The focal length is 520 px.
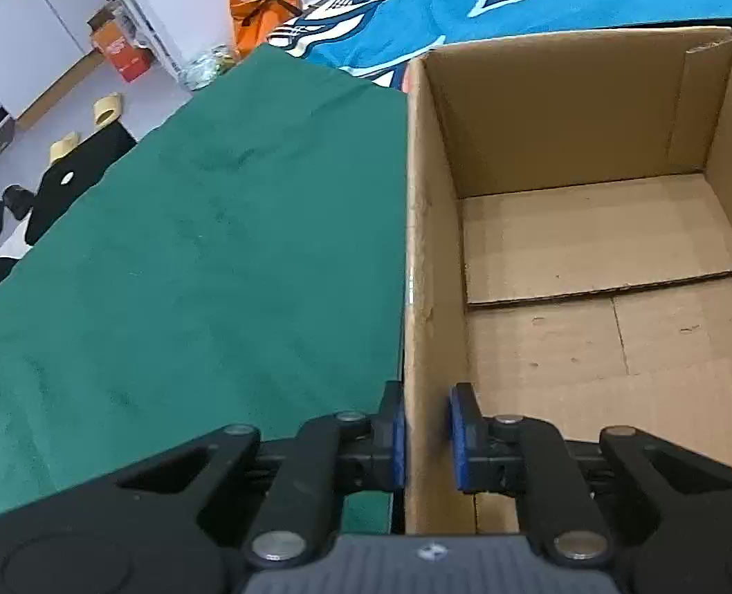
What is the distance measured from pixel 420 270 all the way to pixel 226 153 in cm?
32.1

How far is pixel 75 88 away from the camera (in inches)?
78.74

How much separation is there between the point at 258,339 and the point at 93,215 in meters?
0.274

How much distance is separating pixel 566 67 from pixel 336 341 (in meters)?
0.181

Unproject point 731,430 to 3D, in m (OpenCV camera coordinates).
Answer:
(0.147, 0.058, 0.166)

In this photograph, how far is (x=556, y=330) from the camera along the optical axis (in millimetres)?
214

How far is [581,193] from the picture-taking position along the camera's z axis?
240mm

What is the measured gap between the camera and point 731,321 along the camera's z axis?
0.188 meters

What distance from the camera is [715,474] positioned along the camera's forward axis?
0.069 meters

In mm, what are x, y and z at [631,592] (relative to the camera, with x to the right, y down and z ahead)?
(30, 36, 48)

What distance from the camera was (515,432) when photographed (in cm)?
9.7

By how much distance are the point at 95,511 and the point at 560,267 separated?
212 mm

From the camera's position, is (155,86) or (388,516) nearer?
(388,516)

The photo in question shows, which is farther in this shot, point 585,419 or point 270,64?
point 270,64

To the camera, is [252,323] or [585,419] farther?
[252,323]

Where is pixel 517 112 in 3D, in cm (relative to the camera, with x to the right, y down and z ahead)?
(6.6, -8.3, 21.2)

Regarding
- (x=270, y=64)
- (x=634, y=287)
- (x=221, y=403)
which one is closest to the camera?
(x=634, y=287)

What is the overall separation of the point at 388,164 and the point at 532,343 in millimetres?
174

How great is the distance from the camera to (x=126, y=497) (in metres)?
0.068

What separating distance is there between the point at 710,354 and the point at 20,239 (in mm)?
1619

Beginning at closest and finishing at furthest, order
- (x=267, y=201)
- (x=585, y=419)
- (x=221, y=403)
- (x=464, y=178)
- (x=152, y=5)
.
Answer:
(x=585, y=419) < (x=464, y=178) < (x=221, y=403) < (x=267, y=201) < (x=152, y=5)

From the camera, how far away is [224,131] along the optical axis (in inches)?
17.11

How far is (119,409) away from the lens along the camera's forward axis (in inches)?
12.57
